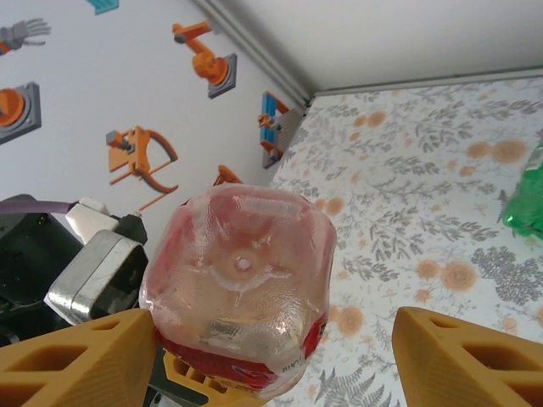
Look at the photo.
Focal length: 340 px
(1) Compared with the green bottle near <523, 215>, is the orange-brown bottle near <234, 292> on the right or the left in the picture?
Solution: left
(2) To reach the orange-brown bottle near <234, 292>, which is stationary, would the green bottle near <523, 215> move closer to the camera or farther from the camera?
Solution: closer
